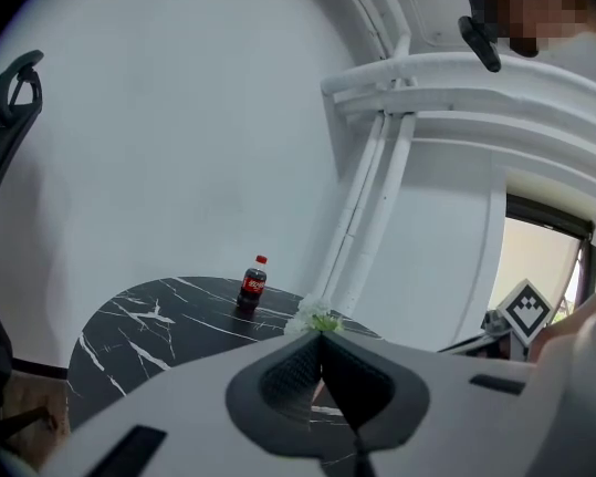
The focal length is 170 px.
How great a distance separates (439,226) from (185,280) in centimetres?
118.1

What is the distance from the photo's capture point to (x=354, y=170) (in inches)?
47.52

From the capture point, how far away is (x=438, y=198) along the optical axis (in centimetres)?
76.9

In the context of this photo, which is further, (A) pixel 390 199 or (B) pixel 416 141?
(B) pixel 416 141

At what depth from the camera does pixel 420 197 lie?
841 mm

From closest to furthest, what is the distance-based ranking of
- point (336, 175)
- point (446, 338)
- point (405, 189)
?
point (446, 338) → point (405, 189) → point (336, 175)

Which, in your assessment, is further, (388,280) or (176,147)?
(388,280)

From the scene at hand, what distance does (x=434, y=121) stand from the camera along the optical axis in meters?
0.787

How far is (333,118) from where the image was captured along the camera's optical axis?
3.550ft

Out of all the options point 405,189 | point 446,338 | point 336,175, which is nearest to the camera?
point 446,338

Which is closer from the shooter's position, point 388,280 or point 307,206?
point 388,280

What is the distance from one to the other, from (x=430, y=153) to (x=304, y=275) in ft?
4.060

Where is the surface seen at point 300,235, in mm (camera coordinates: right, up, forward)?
(14, 23, 1113)

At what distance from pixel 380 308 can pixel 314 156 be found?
102.9 centimetres

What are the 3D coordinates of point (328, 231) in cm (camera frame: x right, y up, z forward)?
(22.0, 4.9, 117.3)

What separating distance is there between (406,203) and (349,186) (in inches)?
17.27

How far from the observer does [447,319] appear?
1.902ft

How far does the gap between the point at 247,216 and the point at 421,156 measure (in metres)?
1.170

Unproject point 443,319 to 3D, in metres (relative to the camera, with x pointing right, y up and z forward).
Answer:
(0.719, -0.397, 0.590)

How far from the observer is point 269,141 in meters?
0.814

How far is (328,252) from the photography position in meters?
0.906

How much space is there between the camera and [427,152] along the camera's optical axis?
0.871 meters

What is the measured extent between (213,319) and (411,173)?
1.257 m
